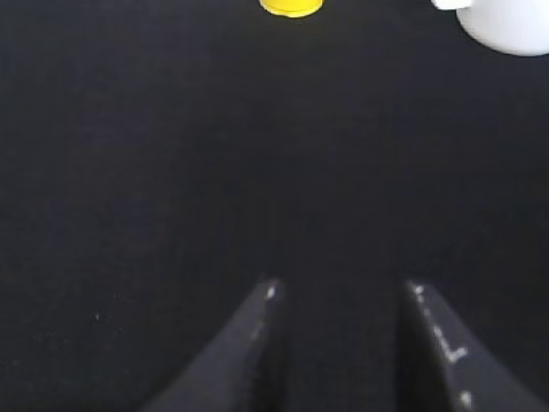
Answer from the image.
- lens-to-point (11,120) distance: 399 millimetres
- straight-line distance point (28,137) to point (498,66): 296 millimetres
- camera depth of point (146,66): 429 millimetres
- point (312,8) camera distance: 464 millimetres
